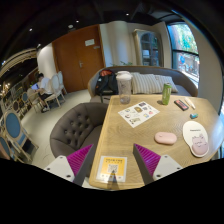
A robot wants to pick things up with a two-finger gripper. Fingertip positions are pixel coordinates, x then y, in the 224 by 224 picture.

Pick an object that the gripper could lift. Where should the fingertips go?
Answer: [[164, 131], [165, 146]]

